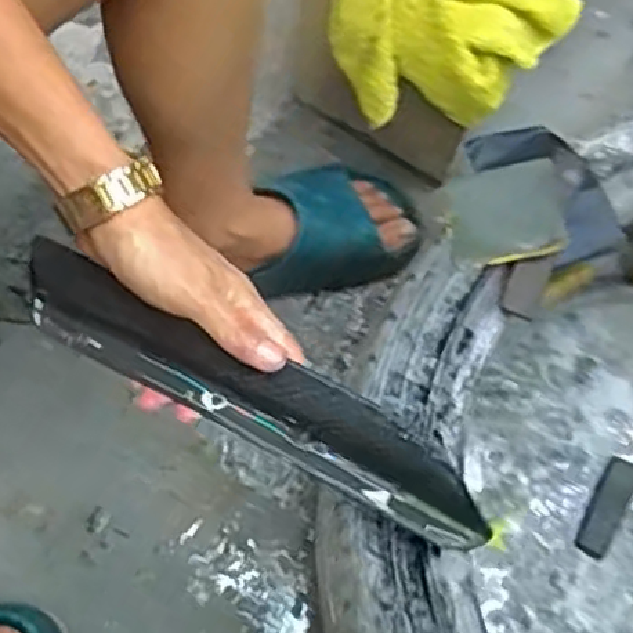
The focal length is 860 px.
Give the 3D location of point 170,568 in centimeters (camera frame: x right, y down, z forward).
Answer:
(-12.0, 20.7, 70.0)

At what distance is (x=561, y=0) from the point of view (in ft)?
2.19

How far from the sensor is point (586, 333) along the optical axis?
0.79m

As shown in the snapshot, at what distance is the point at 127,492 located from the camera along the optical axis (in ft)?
2.36

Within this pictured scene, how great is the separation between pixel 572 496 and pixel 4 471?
0.48 meters

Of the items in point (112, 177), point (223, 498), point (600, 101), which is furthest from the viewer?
point (600, 101)

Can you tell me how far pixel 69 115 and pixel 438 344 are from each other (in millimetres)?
258

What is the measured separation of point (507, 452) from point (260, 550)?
0.23m

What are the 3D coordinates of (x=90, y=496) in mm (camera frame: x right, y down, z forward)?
(-190, 152, 716)

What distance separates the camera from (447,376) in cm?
53.0

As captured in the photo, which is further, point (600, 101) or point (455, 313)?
point (600, 101)

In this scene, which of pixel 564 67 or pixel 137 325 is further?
pixel 564 67

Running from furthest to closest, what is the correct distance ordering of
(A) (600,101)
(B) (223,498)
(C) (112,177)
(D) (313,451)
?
(A) (600,101)
(B) (223,498)
(D) (313,451)
(C) (112,177)

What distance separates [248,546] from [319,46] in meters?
0.48

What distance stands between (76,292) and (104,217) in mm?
69

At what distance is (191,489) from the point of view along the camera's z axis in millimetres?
724

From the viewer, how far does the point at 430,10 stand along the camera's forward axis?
63.4cm

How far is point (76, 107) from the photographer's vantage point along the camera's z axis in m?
0.40

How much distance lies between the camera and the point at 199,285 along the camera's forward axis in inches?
16.81

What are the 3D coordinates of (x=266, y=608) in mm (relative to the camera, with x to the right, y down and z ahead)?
(-41, 236, 692)

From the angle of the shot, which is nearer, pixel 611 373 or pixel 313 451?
pixel 313 451

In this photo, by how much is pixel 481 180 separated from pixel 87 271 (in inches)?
10.65

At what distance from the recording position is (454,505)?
45.6 centimetres
